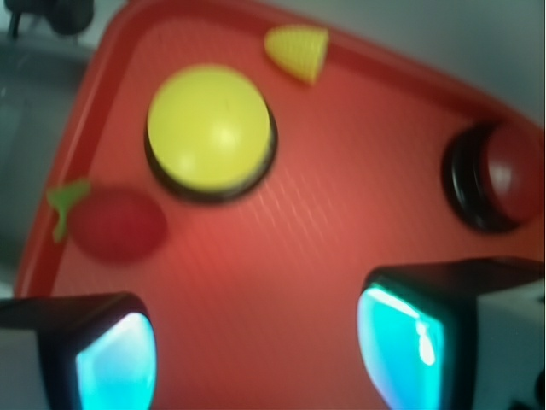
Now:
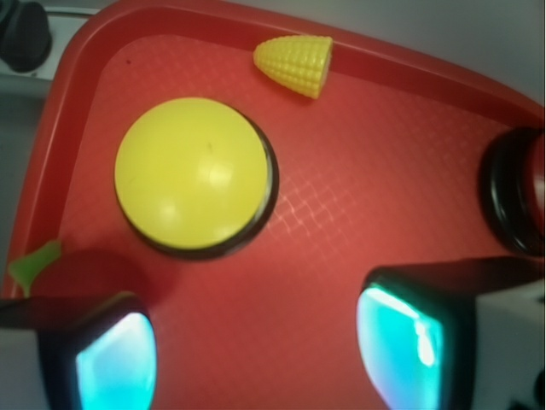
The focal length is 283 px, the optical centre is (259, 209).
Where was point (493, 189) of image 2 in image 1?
[454, 175]
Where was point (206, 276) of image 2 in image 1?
[209, 219]
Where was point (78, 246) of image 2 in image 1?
[104, 185]
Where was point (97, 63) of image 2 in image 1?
[134, 36]
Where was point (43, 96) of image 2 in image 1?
[84, 61]
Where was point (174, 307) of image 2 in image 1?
[180, 243]
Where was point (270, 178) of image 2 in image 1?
[270, 140]
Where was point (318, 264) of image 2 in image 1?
[302, 219]
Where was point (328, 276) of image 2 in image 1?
[310, 230]
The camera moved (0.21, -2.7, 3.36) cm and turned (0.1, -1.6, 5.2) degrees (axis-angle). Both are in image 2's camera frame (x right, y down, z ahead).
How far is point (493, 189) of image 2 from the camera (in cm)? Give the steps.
Same point in image 1: (454, 175)
Lens distortion: too large to triangulate
Estimated depth: about 16.1 cm
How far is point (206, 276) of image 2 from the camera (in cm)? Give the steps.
Same point in image 1: (209, 219)
Lens distortion: small
With the camera's turn undone = (209, 219) rotated by (-0.1, 1.6, -5.2) degrees = (218, 224)
Shift in y = 224 - 276 = -52 px
Pixels from centre = 224 - 209 = 15 px
Depth = (focal length * move down - pixels from centre * move ahead) / shift = (283 * (-2.7) - 15 * 3.36) / (-52) = (-764.1 - 50.4) / (-52) = -814.5 / (-52) = 15.7 cm
